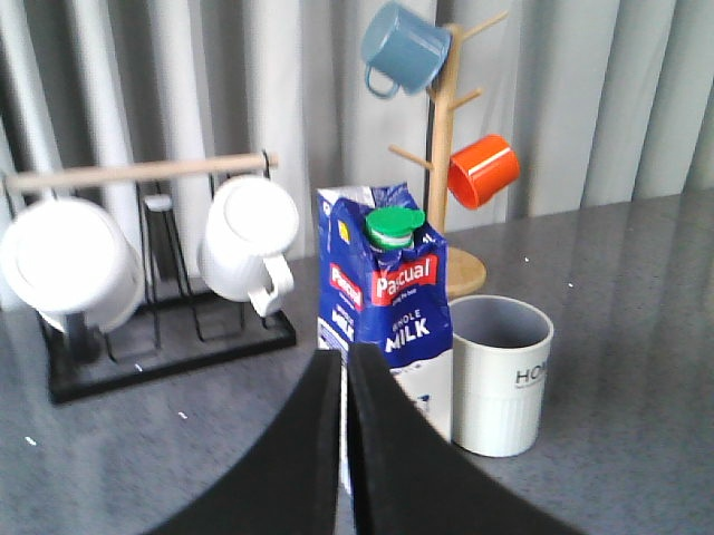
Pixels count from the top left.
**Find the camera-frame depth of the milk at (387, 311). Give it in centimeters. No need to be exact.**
31 centimeters or so.

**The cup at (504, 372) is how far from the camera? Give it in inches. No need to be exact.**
About 15 inches.

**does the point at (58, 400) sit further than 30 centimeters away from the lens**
yes

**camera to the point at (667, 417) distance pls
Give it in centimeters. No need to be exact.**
It's 45 centimeters away.

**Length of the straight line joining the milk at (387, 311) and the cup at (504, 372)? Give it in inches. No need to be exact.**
I'd say 5 inches.

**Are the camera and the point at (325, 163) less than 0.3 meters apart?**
no

